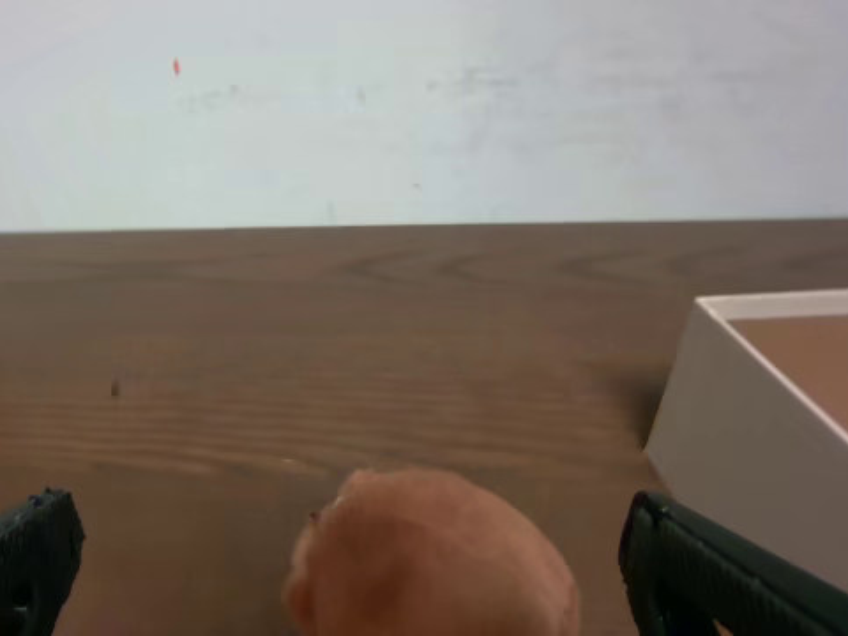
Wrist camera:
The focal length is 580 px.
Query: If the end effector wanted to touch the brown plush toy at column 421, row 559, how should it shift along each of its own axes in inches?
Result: 1.1 right; 3.3 down; 2.6 forward
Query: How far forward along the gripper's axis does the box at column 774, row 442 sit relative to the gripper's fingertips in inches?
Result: 4.5
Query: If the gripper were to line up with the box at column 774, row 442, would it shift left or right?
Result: right
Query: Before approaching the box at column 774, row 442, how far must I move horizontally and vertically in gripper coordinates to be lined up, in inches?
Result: 6.9 right; 2.9 down
